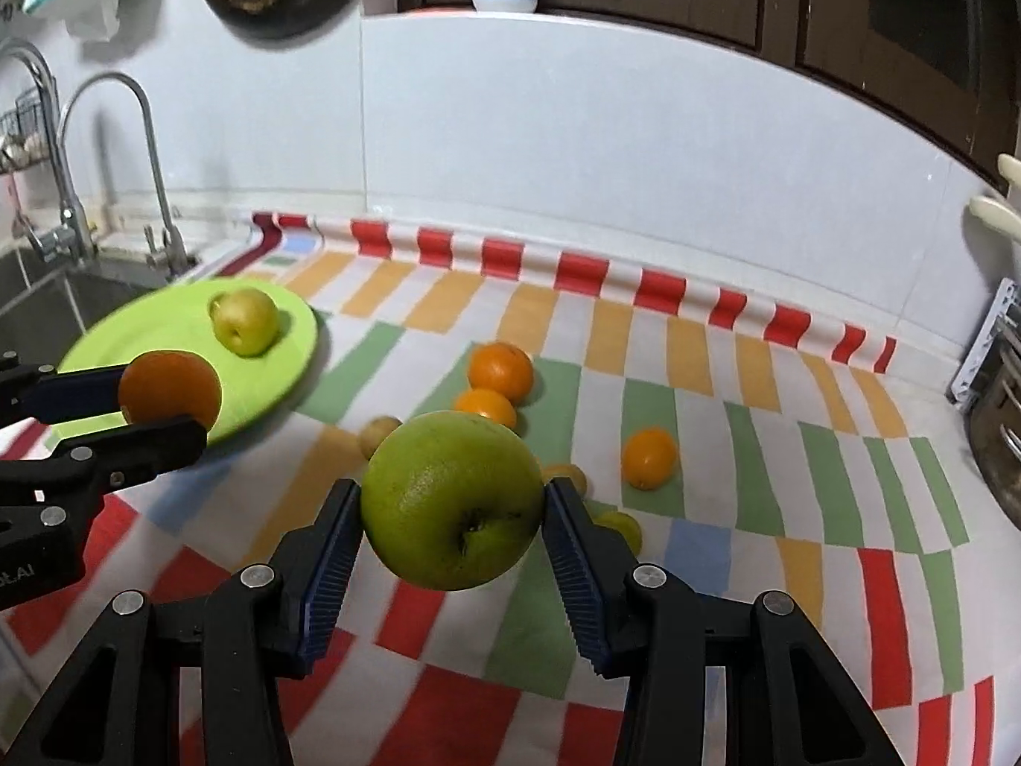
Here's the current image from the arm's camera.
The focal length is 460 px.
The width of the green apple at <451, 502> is 4.5 cm.
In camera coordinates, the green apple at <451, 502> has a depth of 10.0 cm.
